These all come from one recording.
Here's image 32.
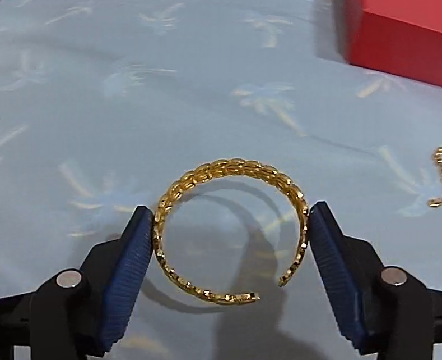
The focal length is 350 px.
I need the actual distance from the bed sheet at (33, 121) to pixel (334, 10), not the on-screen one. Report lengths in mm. 268 mm
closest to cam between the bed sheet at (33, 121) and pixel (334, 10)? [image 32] the bed sheet at (33, 121)
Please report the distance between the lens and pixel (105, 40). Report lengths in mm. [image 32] 238 mm
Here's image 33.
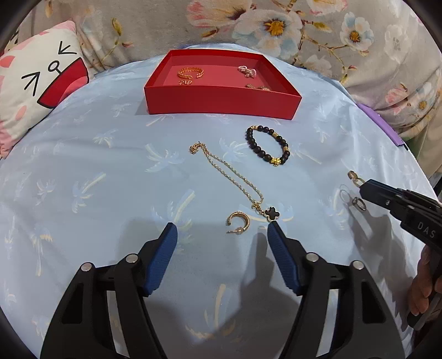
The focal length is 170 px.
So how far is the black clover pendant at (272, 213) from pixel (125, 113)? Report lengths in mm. 263 mm
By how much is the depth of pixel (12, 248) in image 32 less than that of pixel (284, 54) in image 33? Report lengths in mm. 289 mm
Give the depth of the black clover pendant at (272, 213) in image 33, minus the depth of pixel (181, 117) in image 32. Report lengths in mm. -51 mm
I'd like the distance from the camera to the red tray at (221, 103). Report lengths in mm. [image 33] 233 mm
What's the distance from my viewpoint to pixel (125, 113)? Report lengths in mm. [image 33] 235 mm
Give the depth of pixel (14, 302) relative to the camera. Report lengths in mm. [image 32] 77 mm
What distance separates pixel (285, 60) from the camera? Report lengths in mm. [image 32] 231 mm
